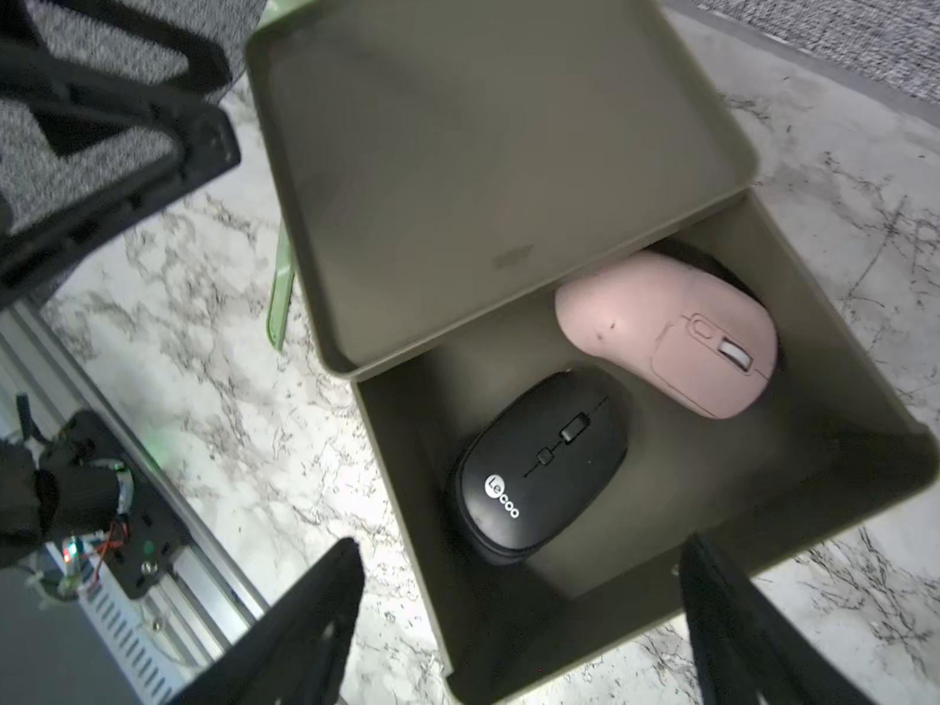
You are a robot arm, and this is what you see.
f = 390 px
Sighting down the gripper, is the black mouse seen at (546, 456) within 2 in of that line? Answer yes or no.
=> Yes
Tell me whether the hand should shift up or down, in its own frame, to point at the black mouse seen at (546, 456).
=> Down
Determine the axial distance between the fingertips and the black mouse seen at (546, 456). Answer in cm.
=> 7.7 cm
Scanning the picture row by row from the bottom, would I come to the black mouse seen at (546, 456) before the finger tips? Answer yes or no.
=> No
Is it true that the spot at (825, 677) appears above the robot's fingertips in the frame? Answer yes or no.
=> No
